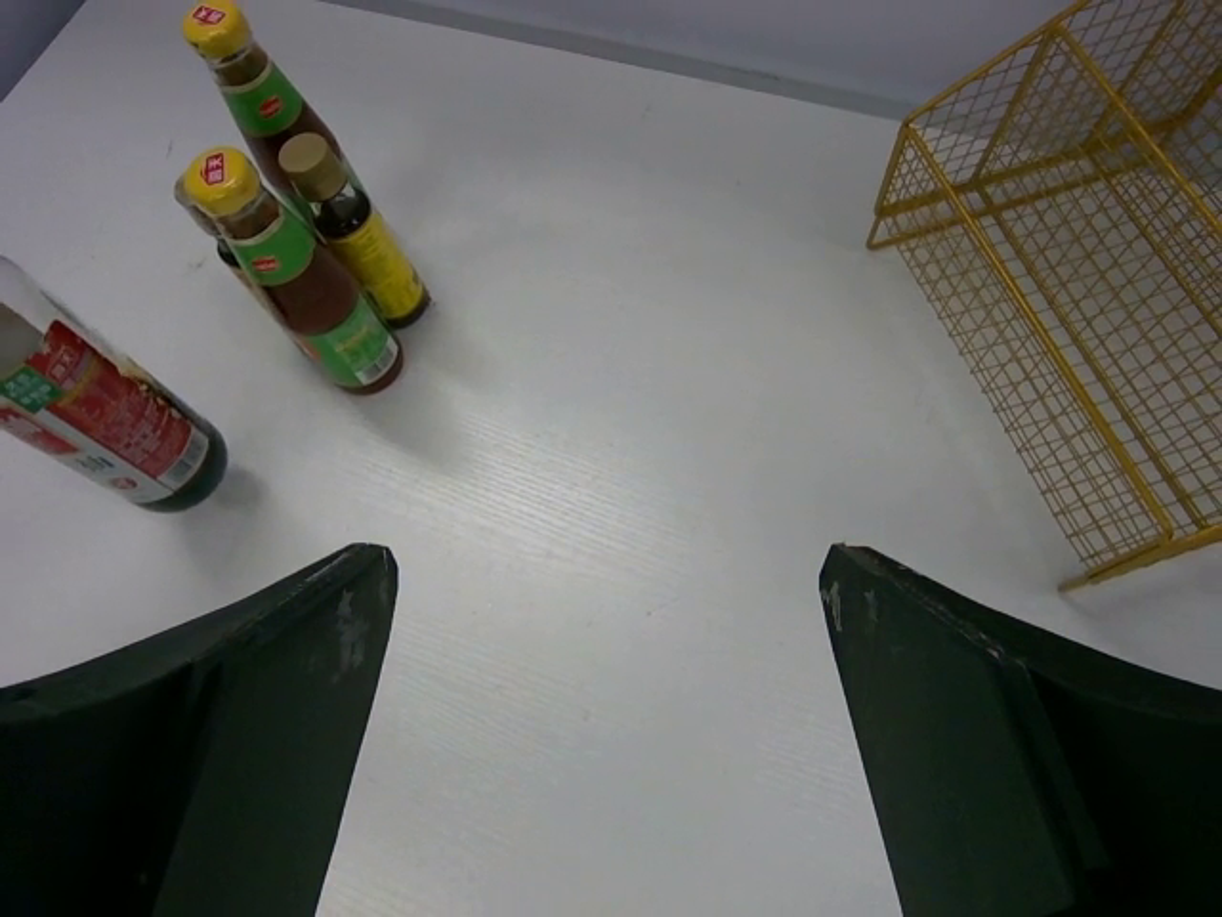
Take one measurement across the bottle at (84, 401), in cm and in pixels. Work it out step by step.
True size ≈ 6.0 cm
Edge pixels: (43, 452), (122, 356)
Apparent size = √((122 - 43)² + (452 - 356)²) = 124 px
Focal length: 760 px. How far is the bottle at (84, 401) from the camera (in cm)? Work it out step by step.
Distance from the camera = focal length · true size / apparent size = 760 · 6.0 / 124 = 36.8 cm
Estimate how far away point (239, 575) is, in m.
0.474
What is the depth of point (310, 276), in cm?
41.1
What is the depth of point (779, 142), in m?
0.557
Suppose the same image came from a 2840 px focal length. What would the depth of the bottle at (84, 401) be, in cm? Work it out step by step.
Distance from the camera = focal length · true size / apparent size = 2840 · 6.0 / 124 = 137.4 cm
